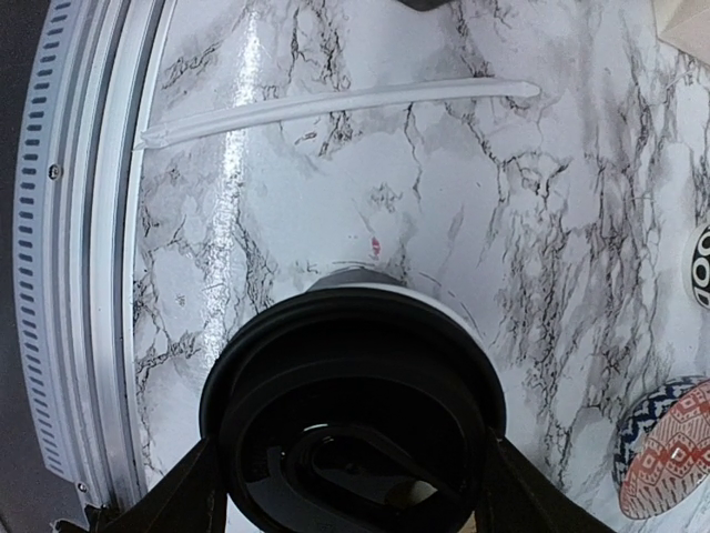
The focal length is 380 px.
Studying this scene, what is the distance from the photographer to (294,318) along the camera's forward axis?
9.3 cm

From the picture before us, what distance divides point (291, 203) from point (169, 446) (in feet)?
0.640

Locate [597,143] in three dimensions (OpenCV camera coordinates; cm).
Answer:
(15.5, -7.4, 19.2)

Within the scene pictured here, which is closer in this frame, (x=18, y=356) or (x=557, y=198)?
(x=557, y=198)

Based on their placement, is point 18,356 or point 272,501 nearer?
point 272,501

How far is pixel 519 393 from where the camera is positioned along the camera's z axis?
0.220m

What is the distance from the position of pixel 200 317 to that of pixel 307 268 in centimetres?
7.3

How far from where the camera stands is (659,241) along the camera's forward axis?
7.86 inches

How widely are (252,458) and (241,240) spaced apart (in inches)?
5.57

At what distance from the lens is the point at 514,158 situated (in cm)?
19.6

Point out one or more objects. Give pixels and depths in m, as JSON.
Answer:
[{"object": "black lid", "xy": [355, 389], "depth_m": 0.083}]

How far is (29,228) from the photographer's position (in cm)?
21.6

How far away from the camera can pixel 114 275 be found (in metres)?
0.219

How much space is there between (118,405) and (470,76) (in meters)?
0.322

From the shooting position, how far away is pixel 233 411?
0.274 ft

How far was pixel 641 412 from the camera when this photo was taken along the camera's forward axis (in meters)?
0.185

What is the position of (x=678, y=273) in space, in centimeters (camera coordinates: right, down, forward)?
(23.9, 0.7, 20.3)

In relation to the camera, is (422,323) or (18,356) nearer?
(422,323)
